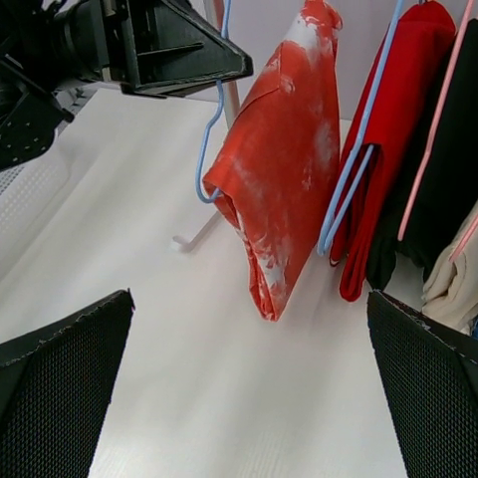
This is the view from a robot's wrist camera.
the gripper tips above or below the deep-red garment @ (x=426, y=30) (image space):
below
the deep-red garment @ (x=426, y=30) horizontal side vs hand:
right
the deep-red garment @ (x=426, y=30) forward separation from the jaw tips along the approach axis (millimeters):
352
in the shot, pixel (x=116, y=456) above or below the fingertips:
below
